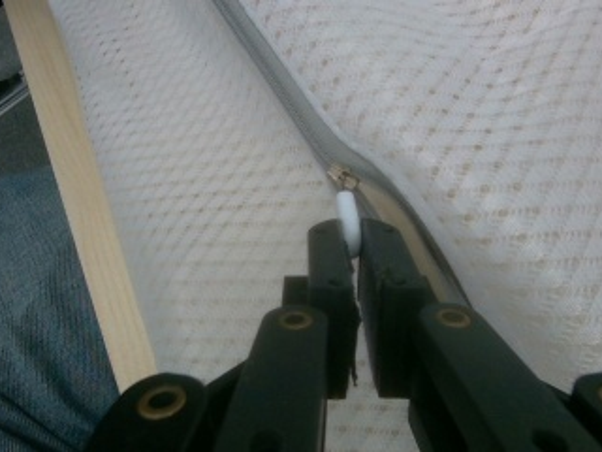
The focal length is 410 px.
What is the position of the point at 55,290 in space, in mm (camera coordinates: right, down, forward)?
(-133, 35, 225)

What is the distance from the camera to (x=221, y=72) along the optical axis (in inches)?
7.00

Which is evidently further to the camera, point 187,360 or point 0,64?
point 0,64

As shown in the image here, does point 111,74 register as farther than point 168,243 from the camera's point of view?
Yes

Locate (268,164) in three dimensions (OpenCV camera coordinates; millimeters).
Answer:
(-13, -24, 160)

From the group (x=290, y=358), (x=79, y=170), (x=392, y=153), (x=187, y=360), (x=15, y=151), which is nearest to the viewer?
(x=290, y=358)

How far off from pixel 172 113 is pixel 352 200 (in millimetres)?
104

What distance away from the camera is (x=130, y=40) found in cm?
19.9

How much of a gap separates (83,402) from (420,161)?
0.226 meters

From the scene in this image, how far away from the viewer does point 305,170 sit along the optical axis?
5.95 inches

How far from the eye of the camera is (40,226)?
0.230 metres

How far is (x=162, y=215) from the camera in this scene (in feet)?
0.549

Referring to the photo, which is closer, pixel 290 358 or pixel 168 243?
pixel 290 358

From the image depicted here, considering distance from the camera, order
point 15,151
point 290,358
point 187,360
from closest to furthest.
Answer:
point 290,358, point 187,360, point 15,151

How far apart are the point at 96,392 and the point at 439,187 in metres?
0.220

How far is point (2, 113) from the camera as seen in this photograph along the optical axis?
113.1 centimetres

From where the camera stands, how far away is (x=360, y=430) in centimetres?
11.5

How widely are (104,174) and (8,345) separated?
0.385ft

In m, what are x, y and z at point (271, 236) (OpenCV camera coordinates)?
(-0.011, 0.004, 0.152)

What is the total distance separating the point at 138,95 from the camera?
187 millimetres

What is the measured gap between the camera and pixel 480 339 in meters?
0.064

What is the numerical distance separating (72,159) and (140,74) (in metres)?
0.049

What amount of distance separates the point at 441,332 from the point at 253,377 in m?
0.031
